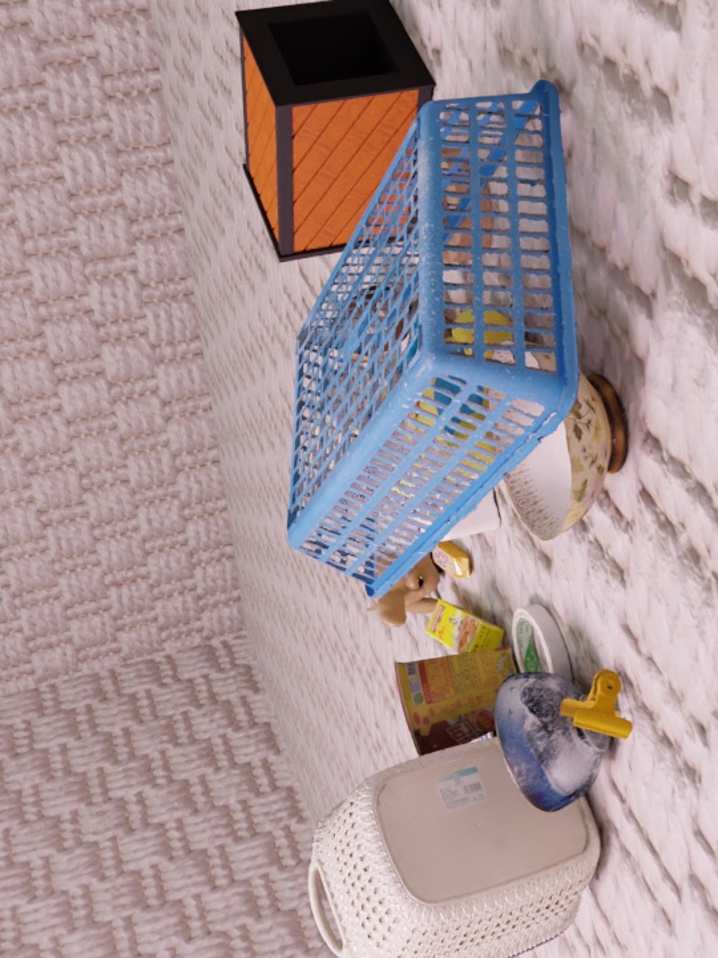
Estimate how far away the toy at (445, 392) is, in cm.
101.9
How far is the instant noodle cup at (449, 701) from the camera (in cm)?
114.8
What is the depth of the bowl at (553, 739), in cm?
97.9
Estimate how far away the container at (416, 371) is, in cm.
89.0
